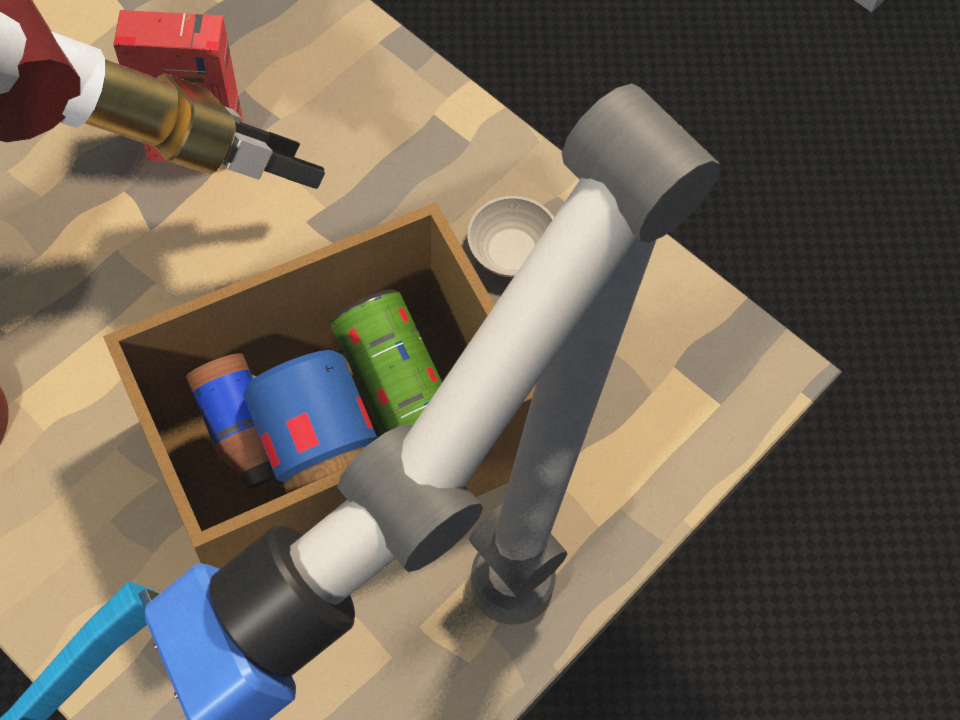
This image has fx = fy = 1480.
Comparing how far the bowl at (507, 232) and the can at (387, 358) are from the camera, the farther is the bowl.
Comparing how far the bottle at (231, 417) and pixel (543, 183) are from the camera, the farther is pixel (543, 183).
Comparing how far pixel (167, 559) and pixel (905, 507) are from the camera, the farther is pixel (905, 507).
